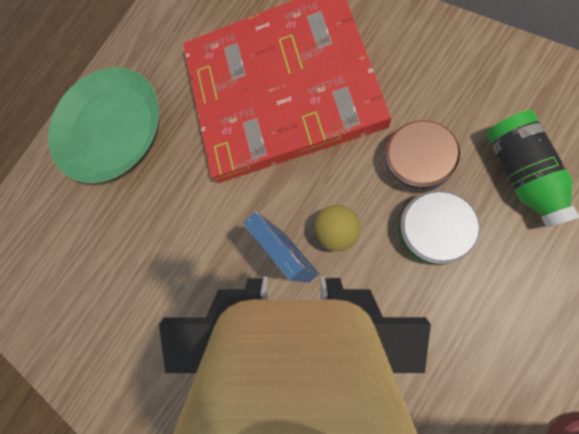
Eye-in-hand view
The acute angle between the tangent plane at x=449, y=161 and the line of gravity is 90°.
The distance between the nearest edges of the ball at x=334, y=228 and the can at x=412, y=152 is 2.6in.
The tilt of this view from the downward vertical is 16°.
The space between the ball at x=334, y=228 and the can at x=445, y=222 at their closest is 1.8in.
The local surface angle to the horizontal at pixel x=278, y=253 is 0°.
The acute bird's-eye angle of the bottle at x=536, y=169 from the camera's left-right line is 72°.
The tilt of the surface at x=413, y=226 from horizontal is 0°.
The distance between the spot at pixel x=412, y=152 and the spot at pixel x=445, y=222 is 3.6in.
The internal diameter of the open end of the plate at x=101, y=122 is 7.5in.
